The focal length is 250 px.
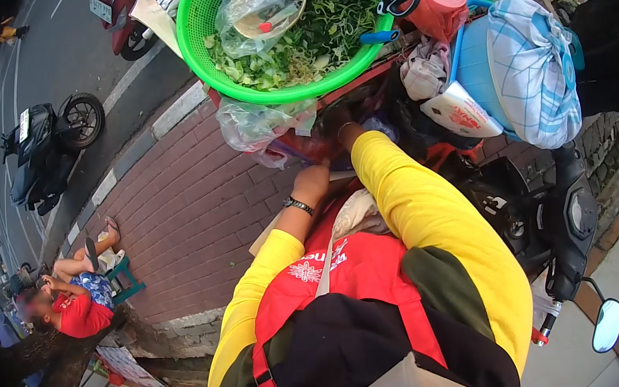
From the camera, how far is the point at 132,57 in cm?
117.4

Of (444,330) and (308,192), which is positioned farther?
(308,192)

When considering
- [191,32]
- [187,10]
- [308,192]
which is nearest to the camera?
[187,10]

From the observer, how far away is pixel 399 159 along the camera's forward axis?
0.38m

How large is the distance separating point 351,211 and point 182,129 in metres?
1.39

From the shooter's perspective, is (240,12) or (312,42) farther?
(312,42)

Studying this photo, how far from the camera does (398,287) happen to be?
20.8 centimetres

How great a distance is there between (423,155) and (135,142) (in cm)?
181.2

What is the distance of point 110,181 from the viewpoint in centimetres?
155.7

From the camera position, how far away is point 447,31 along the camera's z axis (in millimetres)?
328

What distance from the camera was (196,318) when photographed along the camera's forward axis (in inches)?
73.73

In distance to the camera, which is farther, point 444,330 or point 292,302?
point 292,302

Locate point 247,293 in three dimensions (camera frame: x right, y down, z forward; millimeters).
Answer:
(-106, 170, 384)

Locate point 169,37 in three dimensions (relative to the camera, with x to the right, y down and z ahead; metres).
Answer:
(-0.240, -0.255, 0.298)

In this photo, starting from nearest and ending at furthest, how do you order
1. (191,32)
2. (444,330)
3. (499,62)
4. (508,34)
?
(444,330) → (508,34) → (499,62) → (191,32)

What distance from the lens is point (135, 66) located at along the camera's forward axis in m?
1.36

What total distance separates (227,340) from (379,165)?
361 mm

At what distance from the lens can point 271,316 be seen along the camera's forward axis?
0.26 m

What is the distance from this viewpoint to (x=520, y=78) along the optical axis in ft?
0.72

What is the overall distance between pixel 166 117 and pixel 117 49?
0.60 meters

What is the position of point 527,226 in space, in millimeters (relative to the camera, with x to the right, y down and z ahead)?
(605, 101, 481)

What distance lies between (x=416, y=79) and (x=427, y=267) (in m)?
0.36

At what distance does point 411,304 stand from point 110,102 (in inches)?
94.88
